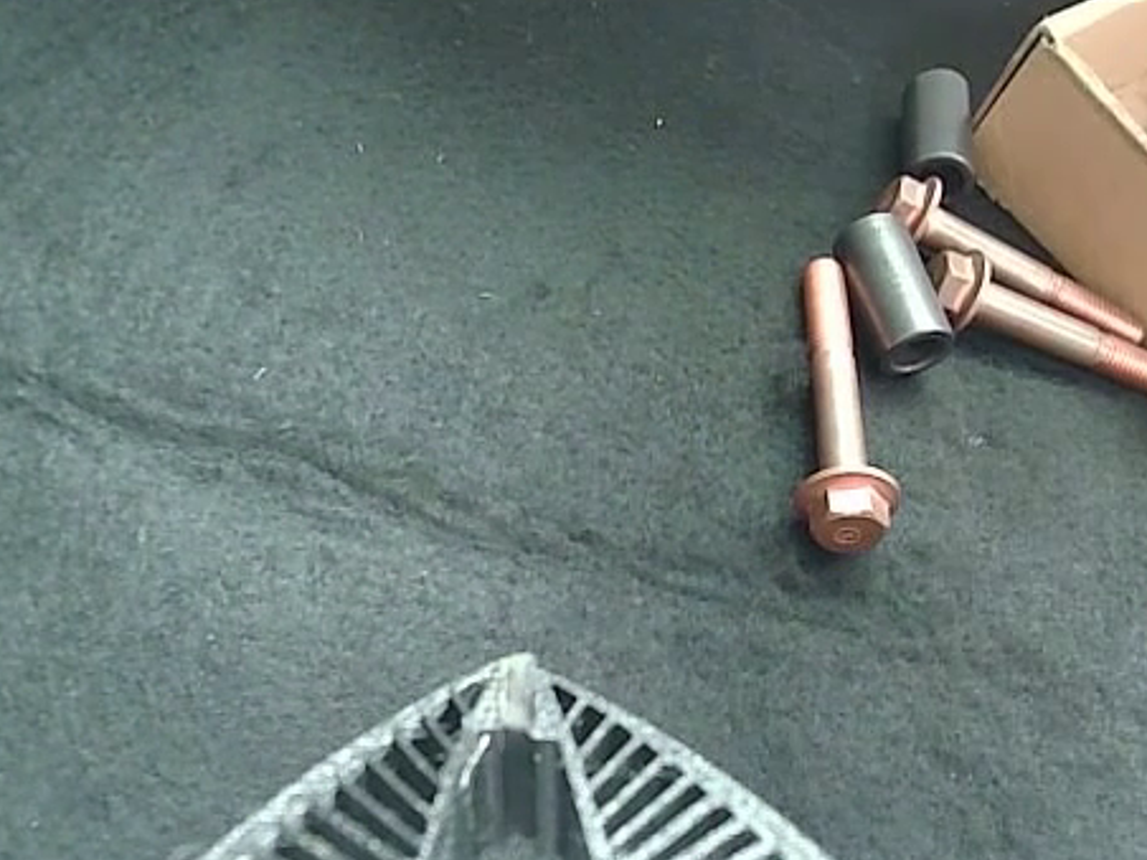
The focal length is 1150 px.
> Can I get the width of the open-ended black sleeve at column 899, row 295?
0.6 in
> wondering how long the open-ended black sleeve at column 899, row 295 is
1.5 in
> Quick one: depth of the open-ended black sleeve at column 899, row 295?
9.9 in
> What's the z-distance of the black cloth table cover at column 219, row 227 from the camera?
8.8 in
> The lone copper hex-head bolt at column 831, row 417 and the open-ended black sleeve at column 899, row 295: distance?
1.4 in
